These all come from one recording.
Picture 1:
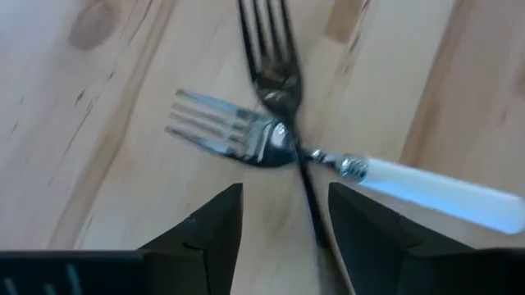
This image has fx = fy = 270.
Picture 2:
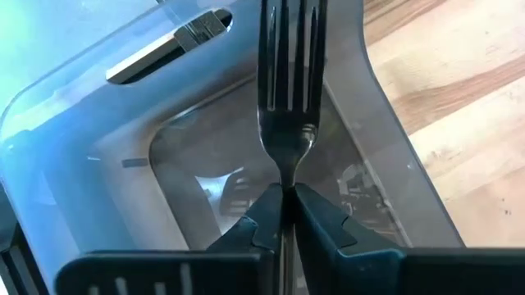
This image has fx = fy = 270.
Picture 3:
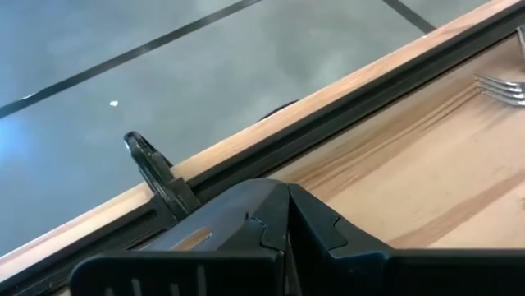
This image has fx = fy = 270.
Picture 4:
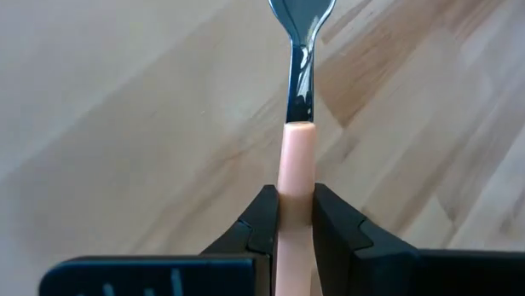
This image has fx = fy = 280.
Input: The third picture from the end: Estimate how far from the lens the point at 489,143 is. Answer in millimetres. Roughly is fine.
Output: 151 mm
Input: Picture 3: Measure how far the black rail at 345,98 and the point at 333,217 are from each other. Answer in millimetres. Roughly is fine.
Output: 154 mm
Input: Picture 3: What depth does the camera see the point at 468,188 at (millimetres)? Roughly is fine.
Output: 187 mm
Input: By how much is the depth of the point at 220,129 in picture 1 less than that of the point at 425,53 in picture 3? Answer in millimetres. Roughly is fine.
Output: 95 mm
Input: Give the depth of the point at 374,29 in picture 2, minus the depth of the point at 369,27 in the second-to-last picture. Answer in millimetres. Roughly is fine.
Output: -1325 mm
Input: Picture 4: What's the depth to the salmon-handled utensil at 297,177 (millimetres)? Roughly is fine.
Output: 93 mm
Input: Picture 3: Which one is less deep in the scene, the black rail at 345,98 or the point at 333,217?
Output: The point at 333,217
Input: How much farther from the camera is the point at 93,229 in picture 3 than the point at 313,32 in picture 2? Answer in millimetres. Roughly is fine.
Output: 69 mm
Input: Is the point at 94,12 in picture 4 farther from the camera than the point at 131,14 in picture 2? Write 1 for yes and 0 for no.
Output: 0
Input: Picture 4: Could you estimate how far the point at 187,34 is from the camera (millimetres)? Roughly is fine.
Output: 124 mm
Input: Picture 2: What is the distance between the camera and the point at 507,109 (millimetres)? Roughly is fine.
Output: 150 mm
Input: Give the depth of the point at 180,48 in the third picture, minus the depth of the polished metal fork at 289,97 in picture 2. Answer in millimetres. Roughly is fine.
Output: 1394 mm
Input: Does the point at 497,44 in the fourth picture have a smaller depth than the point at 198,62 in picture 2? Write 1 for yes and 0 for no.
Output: 0
